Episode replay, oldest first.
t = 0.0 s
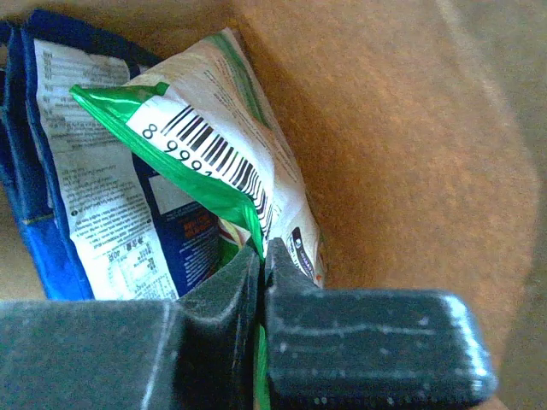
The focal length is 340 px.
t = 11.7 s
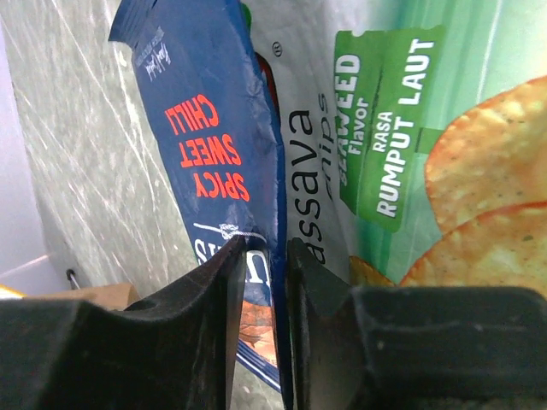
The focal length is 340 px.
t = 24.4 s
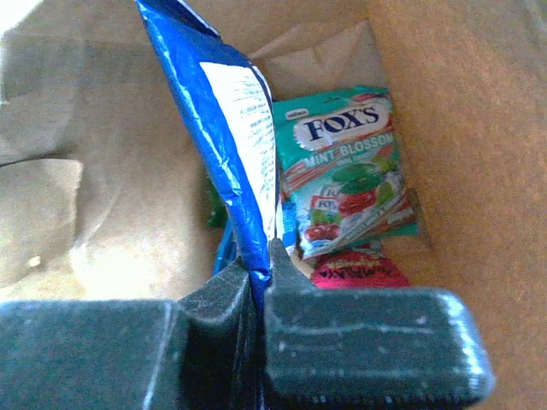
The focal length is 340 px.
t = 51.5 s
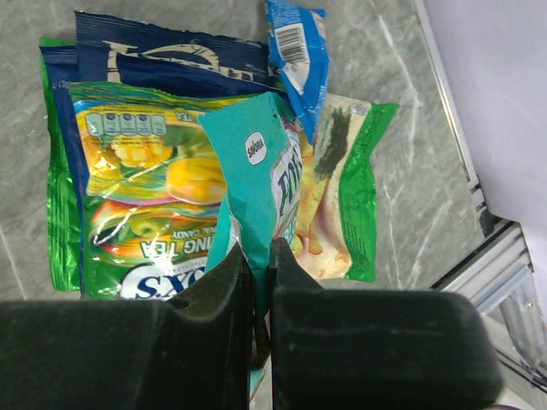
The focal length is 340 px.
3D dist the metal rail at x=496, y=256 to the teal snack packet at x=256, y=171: 46 centimetres
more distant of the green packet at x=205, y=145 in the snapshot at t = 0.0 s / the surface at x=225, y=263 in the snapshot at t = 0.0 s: the surface at x=225, y=263 in the snapshot at t = 0.0 s
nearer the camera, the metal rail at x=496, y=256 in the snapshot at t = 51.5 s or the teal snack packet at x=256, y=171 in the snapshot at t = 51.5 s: the teal snack packet
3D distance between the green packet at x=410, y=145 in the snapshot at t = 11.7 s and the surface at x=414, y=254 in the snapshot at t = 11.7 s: 3 centimetres
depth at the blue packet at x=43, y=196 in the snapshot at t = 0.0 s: 17 centimetres
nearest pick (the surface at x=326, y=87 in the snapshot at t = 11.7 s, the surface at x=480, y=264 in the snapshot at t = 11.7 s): the surface at x=480, y=264 in the snapshot at t = 11.7 s
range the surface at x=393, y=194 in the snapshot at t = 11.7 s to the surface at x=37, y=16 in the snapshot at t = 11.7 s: 37 centimetres
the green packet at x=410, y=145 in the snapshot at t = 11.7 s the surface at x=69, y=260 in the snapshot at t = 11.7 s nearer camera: the green packet at x=410, y=145 in the snapshot at t = 11.7 s
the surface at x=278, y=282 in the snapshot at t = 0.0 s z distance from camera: 9 centimetres
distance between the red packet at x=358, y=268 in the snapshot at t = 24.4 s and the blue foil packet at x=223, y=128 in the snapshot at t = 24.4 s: 27 centimetres
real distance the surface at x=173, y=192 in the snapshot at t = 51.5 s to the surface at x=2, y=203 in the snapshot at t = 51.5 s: 14 centimetres
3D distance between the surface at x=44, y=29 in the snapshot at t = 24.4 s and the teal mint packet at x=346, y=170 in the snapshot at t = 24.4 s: 27 centimetres
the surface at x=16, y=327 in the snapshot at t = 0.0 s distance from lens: 3 centimetres
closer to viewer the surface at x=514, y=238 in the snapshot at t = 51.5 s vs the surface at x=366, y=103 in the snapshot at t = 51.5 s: the surface at x=366, y=103 in the snapshot at t = 51.5 s
